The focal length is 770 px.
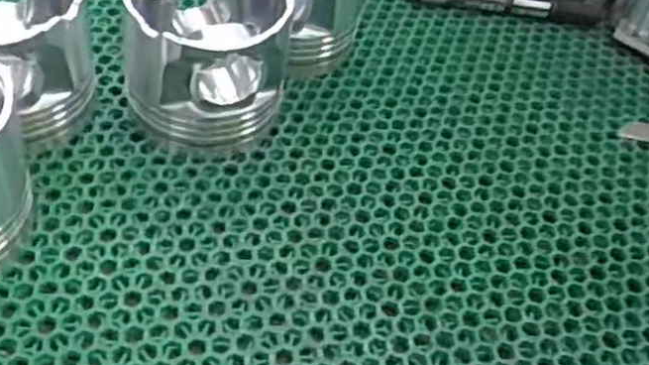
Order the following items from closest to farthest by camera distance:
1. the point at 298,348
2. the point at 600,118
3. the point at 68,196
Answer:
1. the point at 298,348
2. the point at 68,196
3. the point at 600,118

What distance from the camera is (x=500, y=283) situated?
1.401ft

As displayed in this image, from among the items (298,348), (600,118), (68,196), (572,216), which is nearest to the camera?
(298,348)

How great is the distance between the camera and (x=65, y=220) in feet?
1.352

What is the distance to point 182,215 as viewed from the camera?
42.6cm

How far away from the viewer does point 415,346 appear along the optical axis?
39.4 centimetres

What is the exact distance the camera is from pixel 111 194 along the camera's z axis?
1.405ft

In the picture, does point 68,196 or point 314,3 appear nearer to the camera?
point 68,196

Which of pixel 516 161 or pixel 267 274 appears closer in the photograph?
pixel 267 274

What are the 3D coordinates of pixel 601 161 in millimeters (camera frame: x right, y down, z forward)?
(175, -14, 500)

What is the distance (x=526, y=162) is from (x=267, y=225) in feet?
0.564

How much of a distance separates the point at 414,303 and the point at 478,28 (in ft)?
0.811

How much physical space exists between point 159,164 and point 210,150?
0.105 ft

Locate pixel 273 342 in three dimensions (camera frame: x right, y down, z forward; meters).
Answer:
(-0.025, 0.080, 0.384)

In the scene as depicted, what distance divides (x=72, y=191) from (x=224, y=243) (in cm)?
9.1

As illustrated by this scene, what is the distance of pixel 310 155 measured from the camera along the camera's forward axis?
0.469 m

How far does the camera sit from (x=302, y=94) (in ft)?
1.653

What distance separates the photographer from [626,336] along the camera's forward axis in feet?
1.367

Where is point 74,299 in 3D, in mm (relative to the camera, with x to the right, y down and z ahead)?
(-126, 59, 384)

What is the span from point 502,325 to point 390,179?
109 mm

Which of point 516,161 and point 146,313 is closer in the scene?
point 146,313

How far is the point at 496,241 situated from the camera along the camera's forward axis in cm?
44.5

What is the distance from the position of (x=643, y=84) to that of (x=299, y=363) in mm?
332
